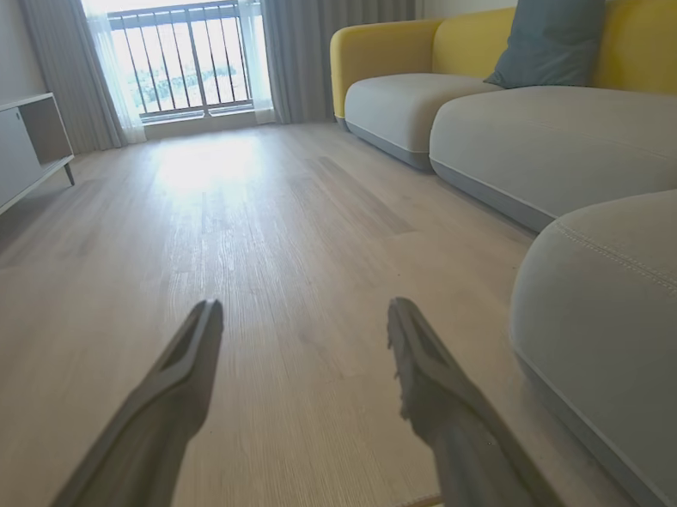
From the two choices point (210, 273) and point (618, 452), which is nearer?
point (618, 452)

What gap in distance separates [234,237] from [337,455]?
94.2 cm

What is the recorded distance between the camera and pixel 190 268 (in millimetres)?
1254

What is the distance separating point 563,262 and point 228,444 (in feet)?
1.914

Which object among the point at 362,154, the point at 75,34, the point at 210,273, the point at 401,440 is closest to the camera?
the point at 401,440

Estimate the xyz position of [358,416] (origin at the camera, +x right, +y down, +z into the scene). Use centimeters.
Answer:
(3.4, 28.4, 72.7)

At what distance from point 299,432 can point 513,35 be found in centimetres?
177.1

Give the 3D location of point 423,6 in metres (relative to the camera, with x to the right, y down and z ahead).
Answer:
(0.629, -1.857, 3.191)

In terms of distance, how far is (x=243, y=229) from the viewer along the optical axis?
149.0 centimetres

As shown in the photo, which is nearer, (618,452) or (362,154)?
(618,452)

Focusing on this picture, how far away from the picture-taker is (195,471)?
2.108ft

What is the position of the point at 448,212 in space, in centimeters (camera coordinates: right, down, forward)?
(38.5, -14.5, 150.8)

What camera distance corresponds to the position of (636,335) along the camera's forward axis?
483 mm

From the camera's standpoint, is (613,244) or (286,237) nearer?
(613,244)

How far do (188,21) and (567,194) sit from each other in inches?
119.41

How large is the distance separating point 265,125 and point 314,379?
284.5cm

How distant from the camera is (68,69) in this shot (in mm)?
2769

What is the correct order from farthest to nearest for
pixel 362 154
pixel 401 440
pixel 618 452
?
pixel 362 154 > pixel 401 440 > pixel 618 452

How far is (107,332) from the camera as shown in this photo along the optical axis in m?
0.995

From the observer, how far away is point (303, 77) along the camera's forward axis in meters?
3.274

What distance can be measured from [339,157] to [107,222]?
1202mm

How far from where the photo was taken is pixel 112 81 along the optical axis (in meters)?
2.905

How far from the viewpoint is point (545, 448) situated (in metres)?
0.656
